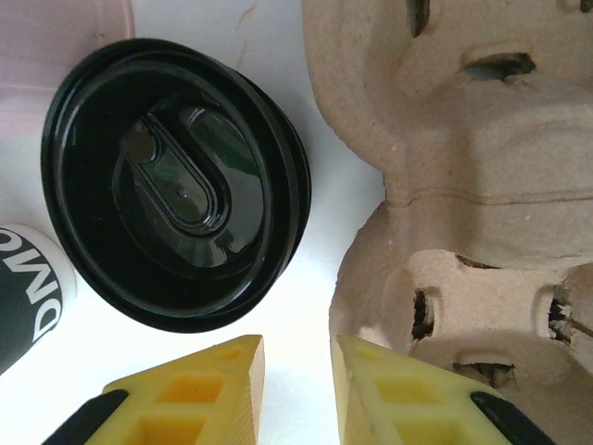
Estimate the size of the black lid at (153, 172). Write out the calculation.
Actual span ≈ 8.9 cm
Edges: (54, 99), (283, 268)
Span in pixels = sqrt((283 - 54)^2 + (268 - 99)^2) = 285 px
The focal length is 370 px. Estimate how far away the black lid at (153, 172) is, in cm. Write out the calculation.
Depth = focal length * actual span / span in pixels = 370 * 8.9 / 285 = 11.6 cm
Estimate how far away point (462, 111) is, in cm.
9.4
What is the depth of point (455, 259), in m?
0.133
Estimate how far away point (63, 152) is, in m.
0.119
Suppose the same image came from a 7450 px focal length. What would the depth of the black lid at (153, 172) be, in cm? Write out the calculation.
Depth = focal length * actual span / span in pixels = 7450 * 8.9 / 285 = 232.6 cm
